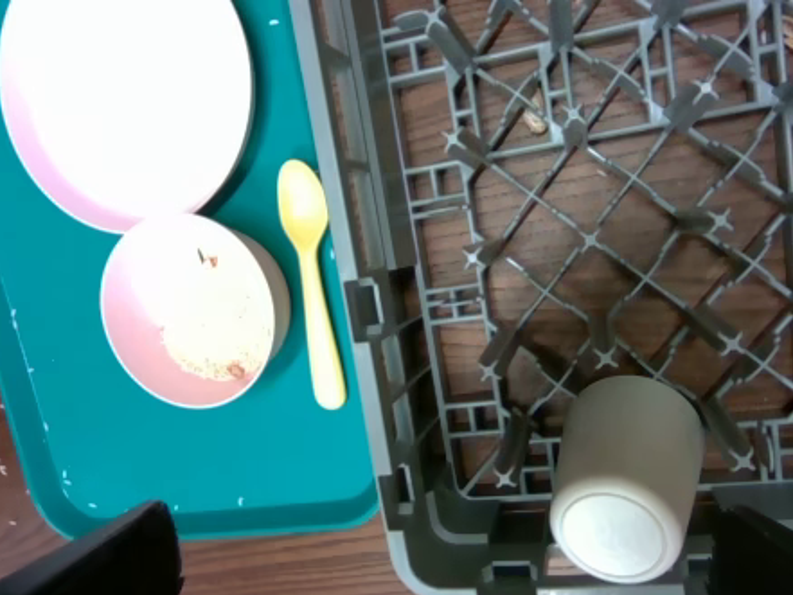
Input: With respect to the gripper, is the grey rack at (709, 250) located on the left or on the right? Tell me briefly.
Output: Going by the photo, right.
Input: If you want to line up with the white cup at (633, 428), is it a left or a right move? Tell me briefly.
Output: I'd say right.
Input: What's the depth to the grey rack at (709, 250) (centimetres)? Tell me briefly.
Output: Approximately 31.8 centimetres.
